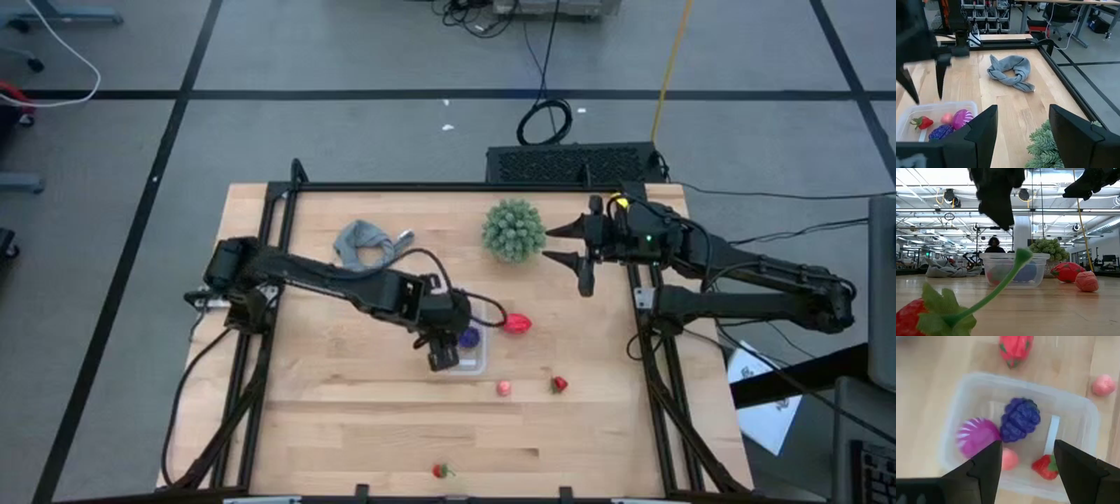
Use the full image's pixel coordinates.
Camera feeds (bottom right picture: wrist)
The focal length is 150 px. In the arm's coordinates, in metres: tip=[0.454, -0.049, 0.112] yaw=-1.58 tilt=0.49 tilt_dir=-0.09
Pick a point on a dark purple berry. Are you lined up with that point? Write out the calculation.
Dark purple berry: at (1020, 419)
Going straight down, the gripper lands at: (1019, 445)
Offset right in the image ≈ -0.002 m
Offset up in the image ≈ 0.031 m
Image right, in the arm's axes = (cos(yaw), sin(yaw)) = (cos(-1.58), sin(-1.58)) = (-0.009, -1.000)
Image up, in the arm's axes = (-sin(yaw), cos(yaw)) = (1.000, -0.009)
Move = offset right × image right + offset up × image up = -0.002 × (-0.009, -1.000) + 0.031 × (1.000, -0.009) = (0.031, 0.002) m
New position = tip + move = (0.454, -0.049) + (0.031, 0.002) = (0.485, -0.047) m
Distance to move = √(0.031² + 0.002²) = 0.031 m
Lined up (within 0.02 m)? 0.031 ≥ 0.02, so no
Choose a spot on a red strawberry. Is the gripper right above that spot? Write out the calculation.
Red strawberry: at (1046, 467)
Going straight down, the gripper lands at: (1019, 445)
Offset right in the image ≈ 0.031 m
Offset up in the image ≈ -0.027 m
Image right, in the arm's axes = (cos(yaw), sin(yaw)) = (cos(-1.58), sin(-1.58)) = (-0.009, -1.000)
Image up, in the arm's axes = (-sin(yaw), cos(yaw)) = (1.000, -0.009)
Move = offset right × image right + offset up × image up = 0.031 × (-0.009, -1.000) + (-0.027) × (1.000, -0.009) = (-0.027, -0.031) m
New position = tip + move = (0.454, -0.049) + (-0.027, -0.031) = (0.427, -0.080) m
Distance to move = √((-0.027)² + (-0.031)²) = 0.041 m
Lined up (within 0.02 m)? 0.041 ≥ 0.02, so no
